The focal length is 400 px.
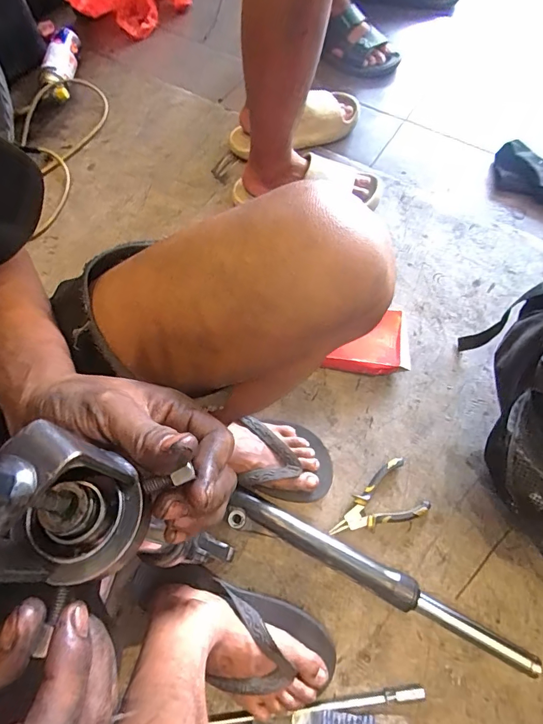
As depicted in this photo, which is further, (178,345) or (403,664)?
(403,664)

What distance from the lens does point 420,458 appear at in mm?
614

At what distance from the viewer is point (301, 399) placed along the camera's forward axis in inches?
25.96

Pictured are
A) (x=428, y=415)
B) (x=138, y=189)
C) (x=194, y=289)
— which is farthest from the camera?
(x=138, y=189)

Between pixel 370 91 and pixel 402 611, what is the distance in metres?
0.997

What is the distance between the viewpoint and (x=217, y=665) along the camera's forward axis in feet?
1.531

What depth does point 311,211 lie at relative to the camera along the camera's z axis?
22.1cm

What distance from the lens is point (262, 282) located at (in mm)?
225

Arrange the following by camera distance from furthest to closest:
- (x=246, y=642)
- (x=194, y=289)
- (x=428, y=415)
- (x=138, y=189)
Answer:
1. (x=138, y=189)
2. (x=428, y=415)
3. (x=246, y=642)
4. (x=194, y=289)

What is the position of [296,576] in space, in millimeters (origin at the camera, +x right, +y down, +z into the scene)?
(34, 300, 563)

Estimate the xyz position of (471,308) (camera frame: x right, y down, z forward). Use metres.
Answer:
(0.348, -0.092, 0.702)

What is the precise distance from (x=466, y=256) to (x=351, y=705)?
710 millimetres

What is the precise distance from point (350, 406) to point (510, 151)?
582 mm

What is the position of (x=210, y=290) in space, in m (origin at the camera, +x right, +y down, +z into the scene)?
(-0.037, -0.043, 0.244)

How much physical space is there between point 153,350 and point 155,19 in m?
1.309

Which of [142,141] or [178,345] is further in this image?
[142,141]

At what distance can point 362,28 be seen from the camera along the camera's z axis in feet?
2.904

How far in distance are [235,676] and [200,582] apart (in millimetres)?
113

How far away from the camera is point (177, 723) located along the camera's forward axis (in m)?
0.281

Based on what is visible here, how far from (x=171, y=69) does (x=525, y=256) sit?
996 millimetres

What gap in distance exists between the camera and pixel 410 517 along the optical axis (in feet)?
1.879

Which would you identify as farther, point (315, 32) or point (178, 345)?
point (315, 32)

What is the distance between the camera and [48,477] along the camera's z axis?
0.123m
